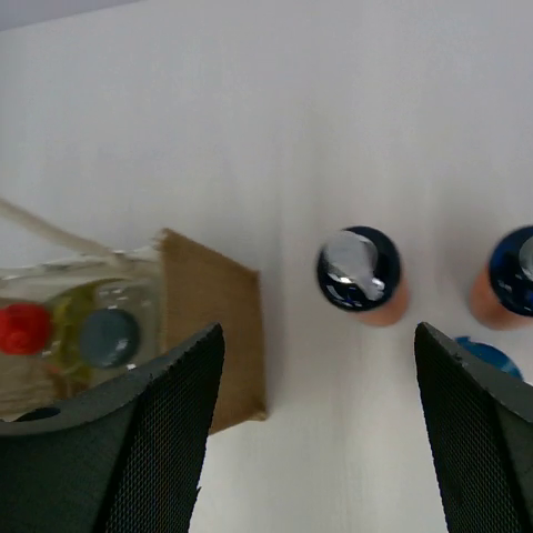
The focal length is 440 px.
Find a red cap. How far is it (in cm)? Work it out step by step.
Location: (19, 328)
Edges: (14, 304), (14, 354)
Size in pixels = 354 - 304 = 50 px
True size ≈ 2.8 cm
Distance = focal length × true size / size in pixels = 440 × 2.8 / 50 = 24.6 cm
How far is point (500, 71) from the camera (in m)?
0.415
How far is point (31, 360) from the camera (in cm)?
38.8
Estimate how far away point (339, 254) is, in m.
0.230
